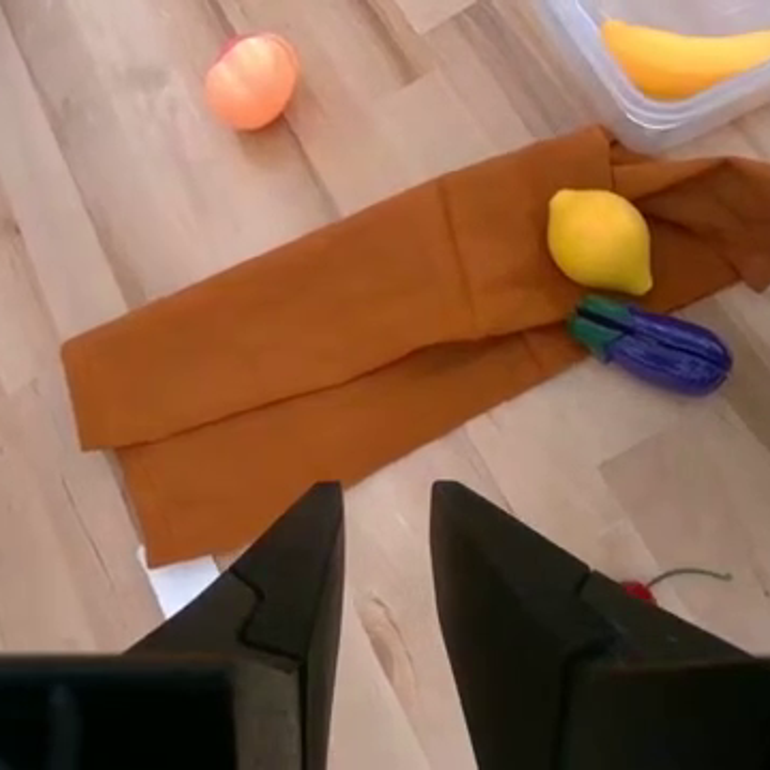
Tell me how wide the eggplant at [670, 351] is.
roughly 3.1 cm

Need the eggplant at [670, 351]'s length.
I'd guess 7.3 cm.

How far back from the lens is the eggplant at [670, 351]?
Depth: 31.9 cm.

